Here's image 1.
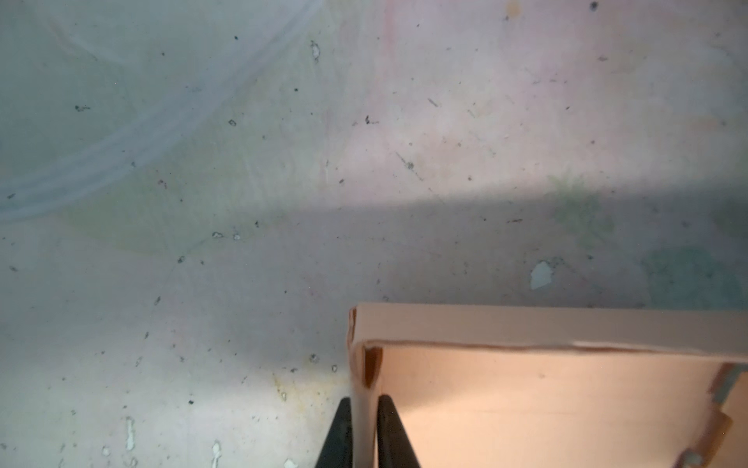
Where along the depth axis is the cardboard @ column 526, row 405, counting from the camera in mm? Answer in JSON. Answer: {"value_mm": 108}
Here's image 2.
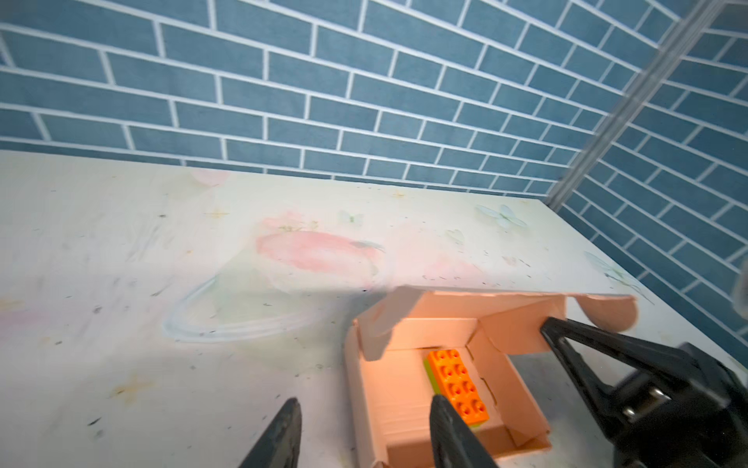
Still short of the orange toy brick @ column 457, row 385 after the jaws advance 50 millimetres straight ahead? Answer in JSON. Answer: {"value": true}
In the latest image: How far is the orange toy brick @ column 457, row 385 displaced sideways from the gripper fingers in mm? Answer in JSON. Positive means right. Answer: {"right_mm": 91}
